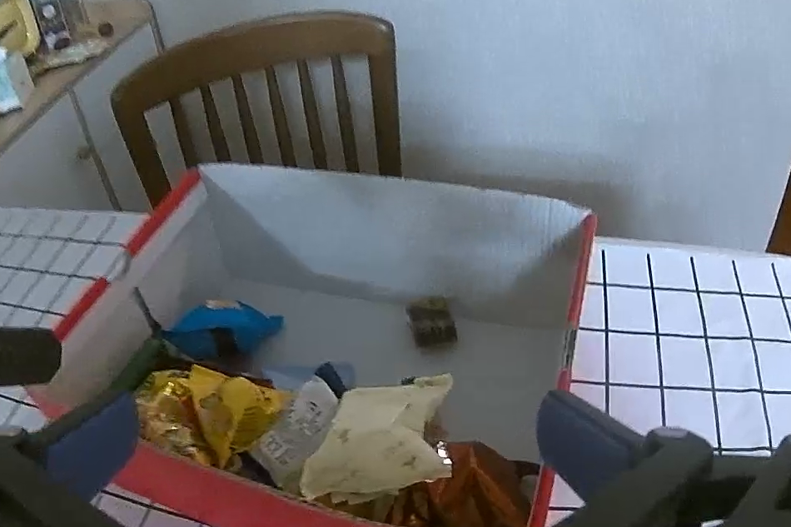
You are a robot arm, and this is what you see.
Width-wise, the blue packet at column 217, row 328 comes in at 3.7 cm.
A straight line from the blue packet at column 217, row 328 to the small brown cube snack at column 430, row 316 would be 14.3 cm long.
